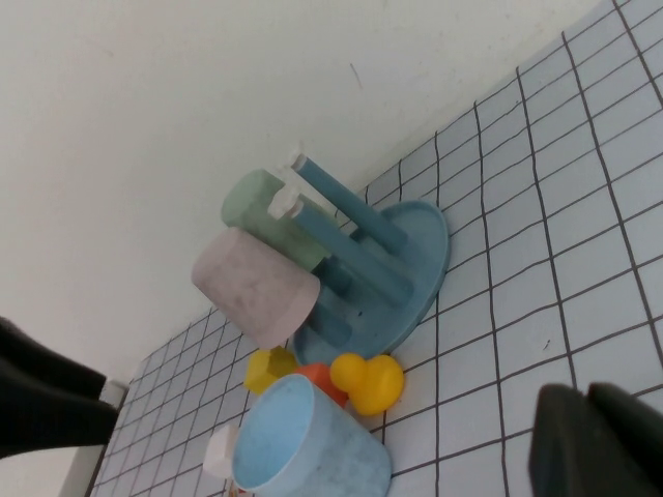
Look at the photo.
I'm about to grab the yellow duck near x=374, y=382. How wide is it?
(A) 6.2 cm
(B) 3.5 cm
(B)
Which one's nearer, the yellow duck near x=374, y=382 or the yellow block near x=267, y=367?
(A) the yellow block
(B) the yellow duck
(B)
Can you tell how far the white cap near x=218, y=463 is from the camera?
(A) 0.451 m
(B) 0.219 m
(A)
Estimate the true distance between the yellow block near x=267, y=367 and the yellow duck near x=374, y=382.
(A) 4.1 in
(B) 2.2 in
(A)
